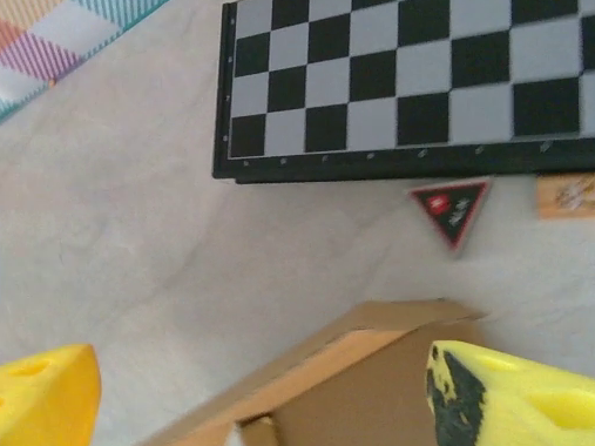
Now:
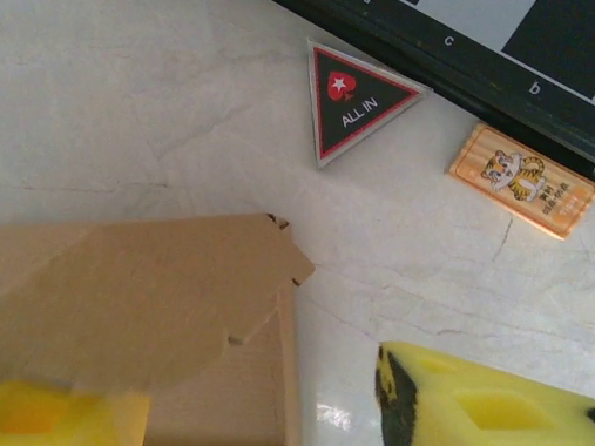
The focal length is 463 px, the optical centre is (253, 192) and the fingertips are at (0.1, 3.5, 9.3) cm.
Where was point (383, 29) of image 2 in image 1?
[439, 164]
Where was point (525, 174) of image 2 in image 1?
[585, 192]
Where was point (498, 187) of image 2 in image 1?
[573, 209]
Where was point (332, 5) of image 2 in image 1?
[405, 166]
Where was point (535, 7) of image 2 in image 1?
[514, 109]
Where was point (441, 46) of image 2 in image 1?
[476, 155]
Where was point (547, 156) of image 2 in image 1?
[592, 173]
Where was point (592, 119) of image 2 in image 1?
[590, 144]
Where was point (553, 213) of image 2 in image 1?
out of view
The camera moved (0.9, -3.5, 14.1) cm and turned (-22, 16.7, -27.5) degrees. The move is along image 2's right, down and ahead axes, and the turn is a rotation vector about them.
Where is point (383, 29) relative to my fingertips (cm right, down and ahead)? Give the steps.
Match in image 1: (439, 164)
Lens distortion: small
Without the rotation = (439, 164) rotated by (22, -16.7, 27.5) degrees = (340, 48)
Disparity in x = 340 - 383 = -43 px
Pixels from centre = 340 - 253 = 87 px
Depth = (focal length × move right - pixels from centre × move ahead) / disparity = (463 × 0.9 - 87 × 14.1) / (-43) = (416.7 - 1226.7) / (-43) = -810 / (-43) = 18.8 cm
Right of the camera = (x - centre x) × depth / focal length = (383 - 253) × 18.8 / 463 = 5.3 cm
Down from the camera = (y - centre y) × depth / focal length = (29 - 192) × 18.8 / 463 = -6.6 cm
From the fingertips = (right, down, depth) - fingertips = (5.3, -6.6, 18.8) - (0.1, 3.5, 9.3) = (5.2, -10.1, 9.5) cm
Between the fingers? no
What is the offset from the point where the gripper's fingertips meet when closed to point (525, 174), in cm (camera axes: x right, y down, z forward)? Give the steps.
Match in image 1: (585, 192)
Lens distortion: small
Without the rotation = (585, 192) rotated by (22, -16.7, 27.5) degrees = (426, 134)
Disparity in x = 426 - 525 = -99 px
Pixels from centre = 426 - 253 = 173 px
Depth = (focal length × move right - pixels from centre × move ahead) / disparity = (463 × 0.9 - 173 × 14.1) / (-99) = (416.7 - 2439.3) / (-99) = -2022.6 / (-99) = 20.4 cm
Right of the camera = (x - centre x) × depth / focal length = (525 - 253) × 20.4 / 463 = 12.0 cm
Down from the camera = (y - centre y) × depth / focal length = (174 - 192) × 20.4 / 463 = -0.8 cm
From the fingertips = (right, down, depth) - fingertips = (12.0, -0.8, 20.4) - (0.1, 3.5, 9.3) = (11.9, -4.3, 11.1) cm
Between the fingers? no
